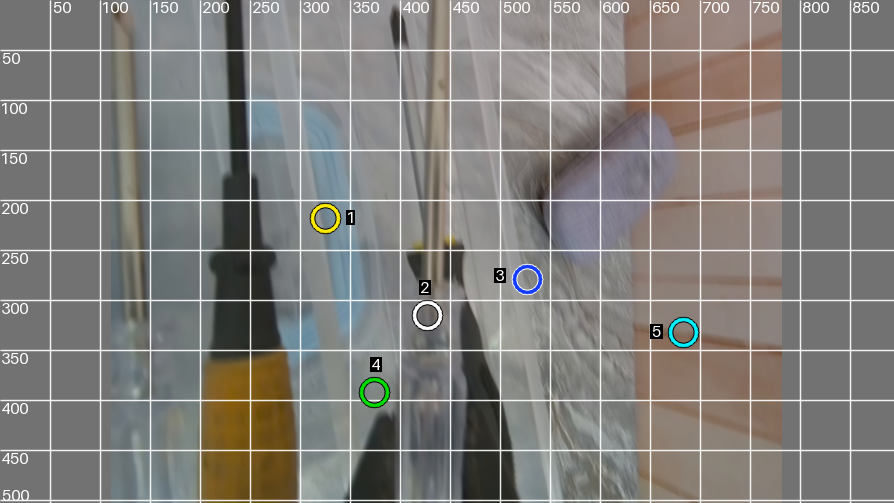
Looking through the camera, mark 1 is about 225 millimeters away.
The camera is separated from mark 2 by 90 millimeters.
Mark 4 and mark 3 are 135 millimeters apart.
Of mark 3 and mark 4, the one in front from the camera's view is mark 4.
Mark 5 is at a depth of 405 millimeters.
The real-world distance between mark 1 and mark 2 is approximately 153 millimeters.
